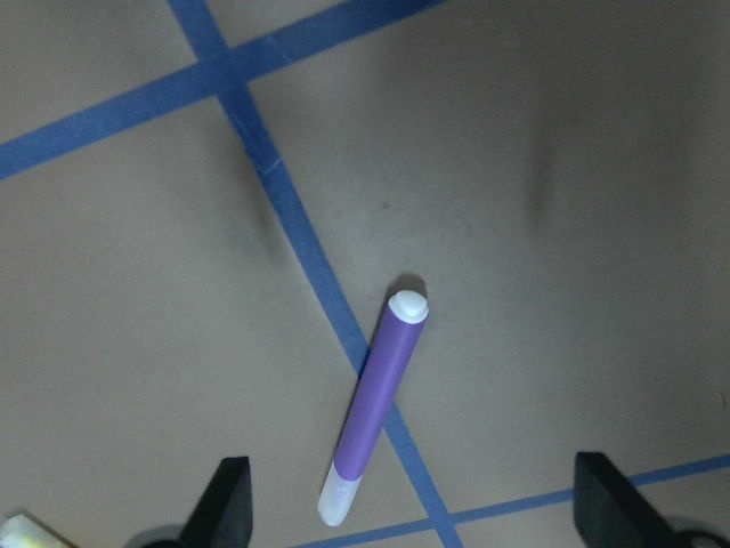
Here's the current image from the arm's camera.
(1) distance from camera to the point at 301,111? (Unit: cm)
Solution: 16.2cm
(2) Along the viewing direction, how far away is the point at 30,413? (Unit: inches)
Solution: 9.2in
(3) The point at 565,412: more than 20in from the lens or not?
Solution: no
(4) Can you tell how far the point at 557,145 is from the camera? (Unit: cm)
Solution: 16.7cm
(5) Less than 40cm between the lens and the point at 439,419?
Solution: yes
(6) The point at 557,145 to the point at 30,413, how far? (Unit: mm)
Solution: 243mm
